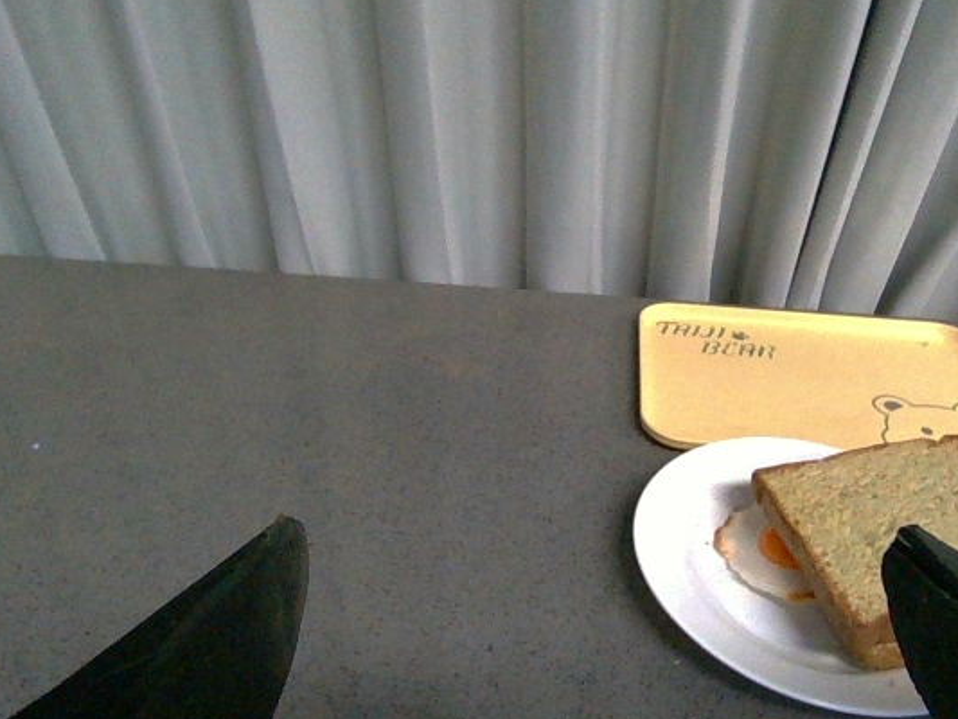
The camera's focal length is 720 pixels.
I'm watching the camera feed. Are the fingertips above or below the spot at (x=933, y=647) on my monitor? above
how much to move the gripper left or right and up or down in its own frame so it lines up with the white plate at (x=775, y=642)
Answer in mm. right by 122 millimeters and down by 231 millimeters
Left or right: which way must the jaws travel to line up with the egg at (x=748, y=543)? right
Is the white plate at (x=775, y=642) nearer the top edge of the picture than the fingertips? no
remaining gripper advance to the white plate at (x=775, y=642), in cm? 18.1 centimeters
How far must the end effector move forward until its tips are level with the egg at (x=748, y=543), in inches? 9.6 inches
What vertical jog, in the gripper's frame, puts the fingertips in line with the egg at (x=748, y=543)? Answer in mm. down by 219 millimeters
